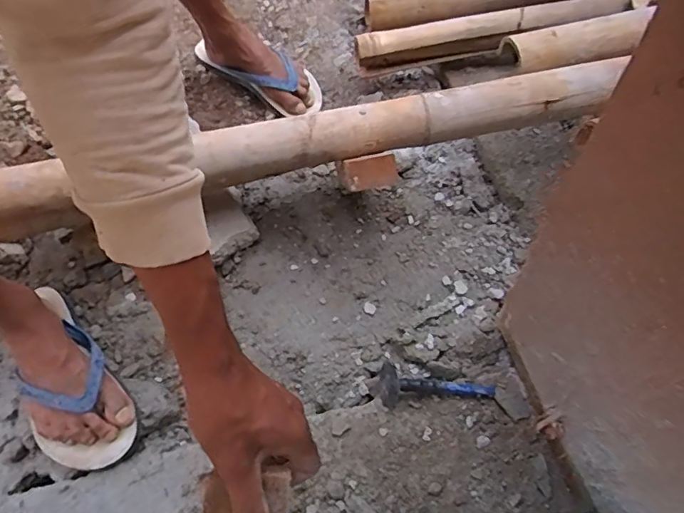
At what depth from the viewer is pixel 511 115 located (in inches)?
27.28

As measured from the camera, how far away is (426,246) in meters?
0.80

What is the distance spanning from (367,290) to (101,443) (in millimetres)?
390

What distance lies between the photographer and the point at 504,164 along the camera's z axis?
2.811ft

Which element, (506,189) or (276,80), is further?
(276,80)

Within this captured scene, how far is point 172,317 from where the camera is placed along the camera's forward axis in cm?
34.2

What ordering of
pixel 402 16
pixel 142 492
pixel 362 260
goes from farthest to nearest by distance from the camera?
pixel 402 16 → pixel 362 260 → pixel 142 492

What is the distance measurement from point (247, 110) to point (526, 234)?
0.56 meters

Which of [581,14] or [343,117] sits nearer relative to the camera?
[343,117]

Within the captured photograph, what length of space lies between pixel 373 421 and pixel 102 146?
0.47 m

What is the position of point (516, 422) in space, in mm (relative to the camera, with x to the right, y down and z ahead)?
(215, 204, 641)

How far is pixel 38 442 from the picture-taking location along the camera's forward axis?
611 mm

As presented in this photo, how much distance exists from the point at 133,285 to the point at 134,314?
4.5 cm

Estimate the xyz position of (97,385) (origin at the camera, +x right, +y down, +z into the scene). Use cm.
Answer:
(-29.2, 15.4, 62.0)

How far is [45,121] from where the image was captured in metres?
0.28

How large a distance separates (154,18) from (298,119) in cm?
38.6

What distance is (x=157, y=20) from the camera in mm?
281

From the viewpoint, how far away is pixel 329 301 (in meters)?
0.74

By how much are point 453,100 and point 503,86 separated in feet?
0.25

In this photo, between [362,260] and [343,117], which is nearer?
[343,117]

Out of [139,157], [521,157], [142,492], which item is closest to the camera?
[139,157]

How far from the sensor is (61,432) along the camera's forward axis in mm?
606

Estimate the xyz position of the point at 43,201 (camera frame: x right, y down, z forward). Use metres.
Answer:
(-0.363, -0.066, 0.632)
